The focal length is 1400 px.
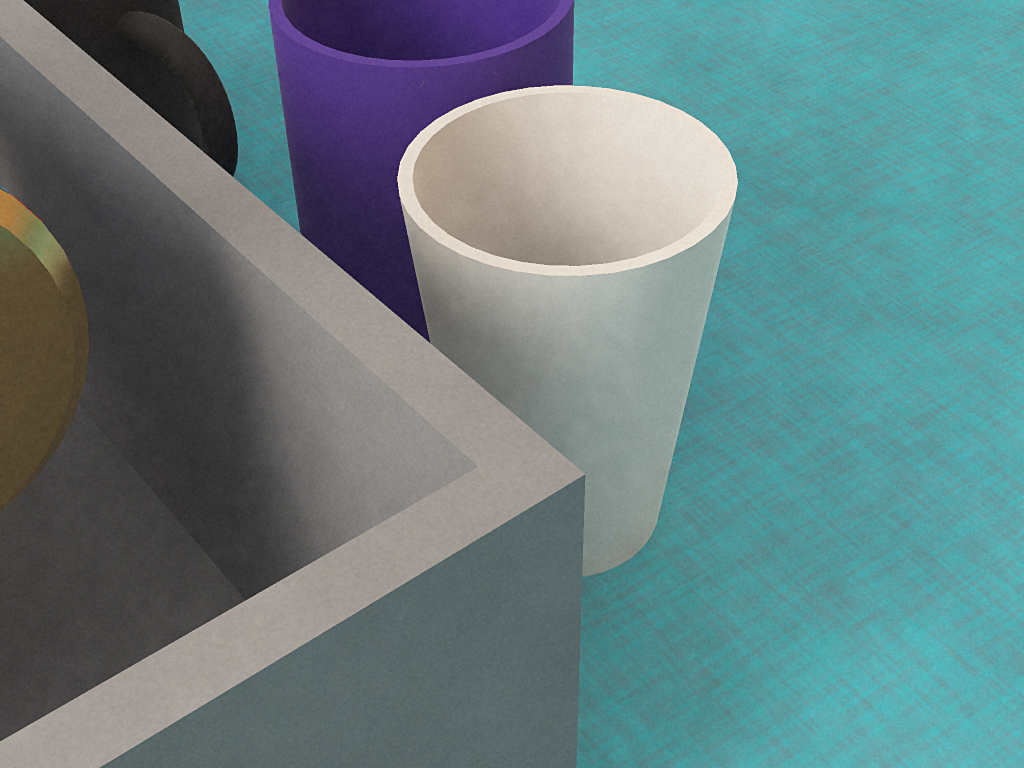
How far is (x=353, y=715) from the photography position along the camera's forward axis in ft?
0.603

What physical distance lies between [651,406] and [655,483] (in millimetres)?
32

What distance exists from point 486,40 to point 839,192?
0.138m

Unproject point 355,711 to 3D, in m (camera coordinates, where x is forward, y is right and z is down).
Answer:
(0.184, -0.021, 0.043)

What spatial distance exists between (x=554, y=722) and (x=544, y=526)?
4.8 centimetres

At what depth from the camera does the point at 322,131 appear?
324mm

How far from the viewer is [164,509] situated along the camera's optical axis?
34.5cm

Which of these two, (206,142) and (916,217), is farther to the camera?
(916,217)

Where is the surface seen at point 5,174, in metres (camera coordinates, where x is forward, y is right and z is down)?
(0.328, -0.119, -0.049)

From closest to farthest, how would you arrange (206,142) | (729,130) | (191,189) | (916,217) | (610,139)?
(191,189) → (610,139) → (206,142) → (916,217) → (729,130)

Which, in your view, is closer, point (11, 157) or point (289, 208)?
point (11, 157)

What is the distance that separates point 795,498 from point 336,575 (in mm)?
196

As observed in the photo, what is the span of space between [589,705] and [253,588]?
0.079m

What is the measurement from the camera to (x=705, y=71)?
0.505 m

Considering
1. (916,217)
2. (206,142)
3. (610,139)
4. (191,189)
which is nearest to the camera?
(191,189)

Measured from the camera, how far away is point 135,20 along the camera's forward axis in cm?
38.7

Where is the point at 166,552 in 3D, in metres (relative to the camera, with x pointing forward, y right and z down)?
(0.334, -0.082, 0.040)

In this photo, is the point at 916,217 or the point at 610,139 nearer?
the point at 610,139

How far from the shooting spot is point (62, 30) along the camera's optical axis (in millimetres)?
384

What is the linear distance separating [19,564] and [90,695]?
0.597ft

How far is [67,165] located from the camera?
0.933 ft

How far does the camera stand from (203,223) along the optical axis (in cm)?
23.5

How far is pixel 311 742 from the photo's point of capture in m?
0.181
